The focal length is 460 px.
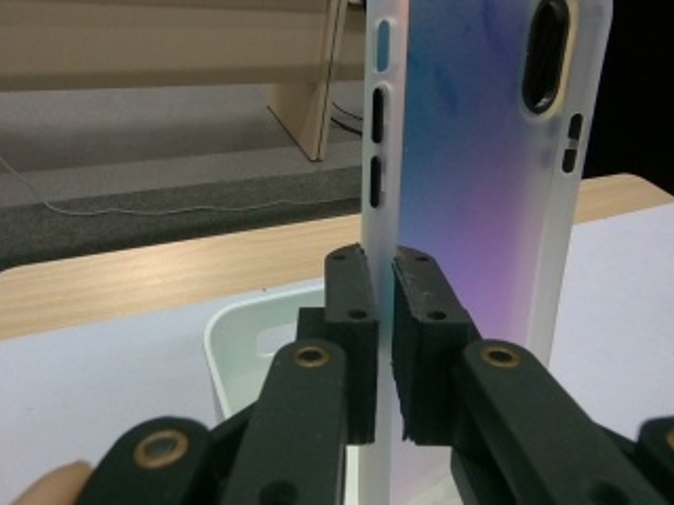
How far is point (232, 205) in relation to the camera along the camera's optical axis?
157.5 centimetres

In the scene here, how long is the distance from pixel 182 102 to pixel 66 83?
835mm

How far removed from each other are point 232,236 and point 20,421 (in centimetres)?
22.5

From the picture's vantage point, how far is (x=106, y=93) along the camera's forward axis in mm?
2086

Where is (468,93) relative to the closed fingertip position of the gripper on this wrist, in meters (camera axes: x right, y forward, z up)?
(0.031, 0.029, 0.057)

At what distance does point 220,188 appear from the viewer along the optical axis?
1.64 m

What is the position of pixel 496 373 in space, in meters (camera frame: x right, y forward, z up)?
(0.023, 0.067, -0.018)

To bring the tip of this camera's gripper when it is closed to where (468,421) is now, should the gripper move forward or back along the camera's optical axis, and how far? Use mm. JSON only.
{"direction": "back", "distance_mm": 41}

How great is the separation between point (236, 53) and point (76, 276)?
1294 millimetres

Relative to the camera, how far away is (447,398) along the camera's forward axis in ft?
0.26

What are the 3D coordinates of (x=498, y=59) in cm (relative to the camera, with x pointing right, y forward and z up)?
(5.0, 14.2, 6.0)

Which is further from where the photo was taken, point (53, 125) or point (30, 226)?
point (53, 125)

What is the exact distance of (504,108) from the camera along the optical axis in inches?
5.95

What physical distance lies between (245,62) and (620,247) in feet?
4.41

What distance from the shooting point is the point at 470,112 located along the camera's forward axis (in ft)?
0.48

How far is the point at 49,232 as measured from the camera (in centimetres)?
134.6

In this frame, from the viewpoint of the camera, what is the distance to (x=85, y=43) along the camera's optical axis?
1.28 meters

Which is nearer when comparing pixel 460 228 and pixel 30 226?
pixel 460 228

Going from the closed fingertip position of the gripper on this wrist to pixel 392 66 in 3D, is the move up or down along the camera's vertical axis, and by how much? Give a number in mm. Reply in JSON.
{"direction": "up", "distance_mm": 46}

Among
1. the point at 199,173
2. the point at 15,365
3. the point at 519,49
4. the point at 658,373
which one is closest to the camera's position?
the point at 519,49

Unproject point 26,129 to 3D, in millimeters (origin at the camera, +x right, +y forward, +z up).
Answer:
(-1197, 1753, 475)

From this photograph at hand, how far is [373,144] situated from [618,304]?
1.295 feet

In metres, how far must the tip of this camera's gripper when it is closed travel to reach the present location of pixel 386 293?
0.007

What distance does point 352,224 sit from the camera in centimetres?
47.4

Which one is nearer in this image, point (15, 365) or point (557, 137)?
point (557, 137)

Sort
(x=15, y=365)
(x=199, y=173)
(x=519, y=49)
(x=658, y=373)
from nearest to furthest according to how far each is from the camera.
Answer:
1. (x=519, y=49)
2. (x=15, y=365)
3. (x=658, y=373)
4. (x=199, y=173)

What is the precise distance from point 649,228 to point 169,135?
177.4cm
